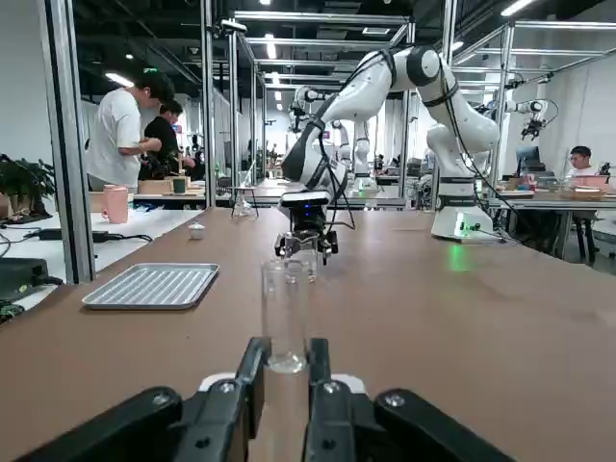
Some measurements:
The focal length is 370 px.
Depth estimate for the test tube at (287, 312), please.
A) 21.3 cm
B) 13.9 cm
B) 13.9 cm
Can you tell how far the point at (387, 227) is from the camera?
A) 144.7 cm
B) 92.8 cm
A) 144.7 cm
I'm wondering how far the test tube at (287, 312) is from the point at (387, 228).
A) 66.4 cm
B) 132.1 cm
B) 132.1 cm
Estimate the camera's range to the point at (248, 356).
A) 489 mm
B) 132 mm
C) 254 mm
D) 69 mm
B) 132 mm
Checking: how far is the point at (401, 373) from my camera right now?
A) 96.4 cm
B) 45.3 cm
B) 45.3 cm
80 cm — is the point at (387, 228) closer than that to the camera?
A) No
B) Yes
A) No
